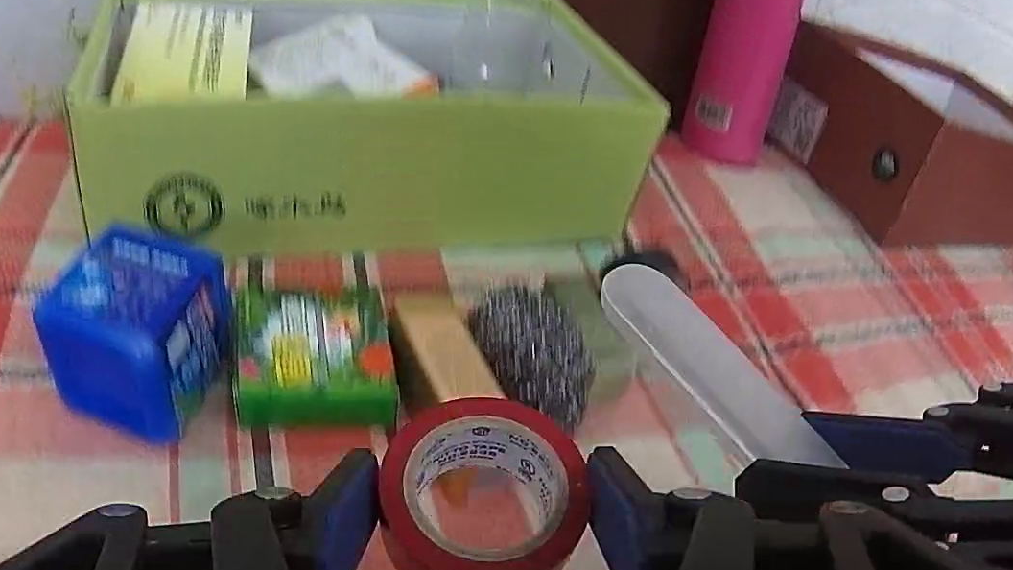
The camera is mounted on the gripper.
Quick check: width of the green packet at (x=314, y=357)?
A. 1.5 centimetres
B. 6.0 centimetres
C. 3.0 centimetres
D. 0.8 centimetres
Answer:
B
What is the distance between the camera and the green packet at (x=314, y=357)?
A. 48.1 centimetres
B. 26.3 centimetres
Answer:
B
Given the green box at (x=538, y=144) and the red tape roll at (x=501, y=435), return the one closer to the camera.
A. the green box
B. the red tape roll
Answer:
B
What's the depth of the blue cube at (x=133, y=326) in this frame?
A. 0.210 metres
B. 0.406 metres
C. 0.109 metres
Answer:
A
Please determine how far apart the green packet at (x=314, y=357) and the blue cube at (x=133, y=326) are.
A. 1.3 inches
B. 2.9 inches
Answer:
B
